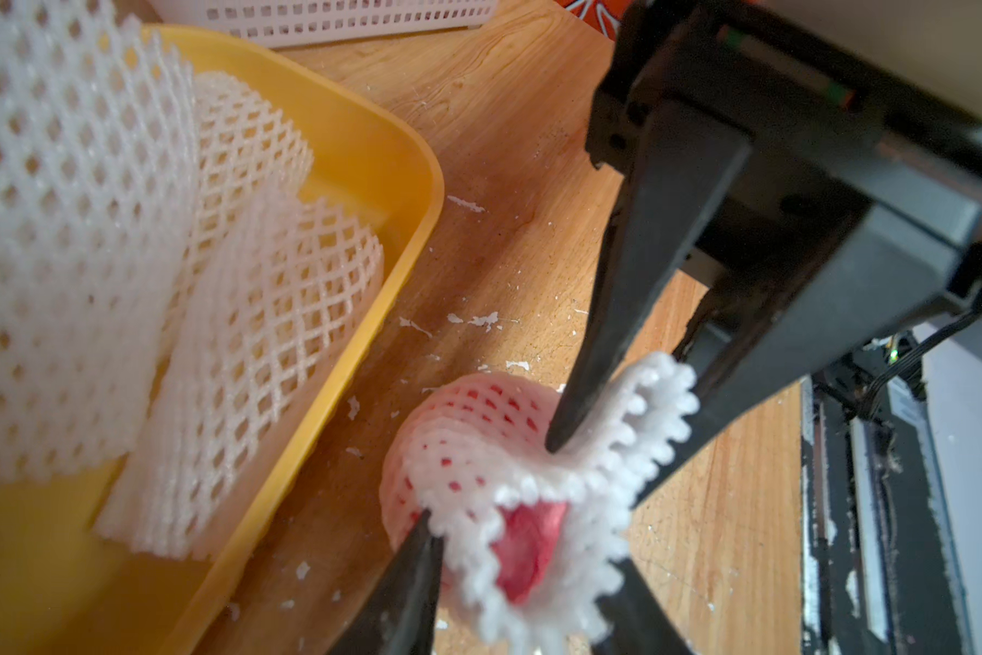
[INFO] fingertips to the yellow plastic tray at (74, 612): 16 cm.
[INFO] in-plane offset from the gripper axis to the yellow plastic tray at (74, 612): 15 cm to the left, 5 cm down.
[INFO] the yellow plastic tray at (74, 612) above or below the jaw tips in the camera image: Below.
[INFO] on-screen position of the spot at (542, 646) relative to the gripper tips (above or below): Below.
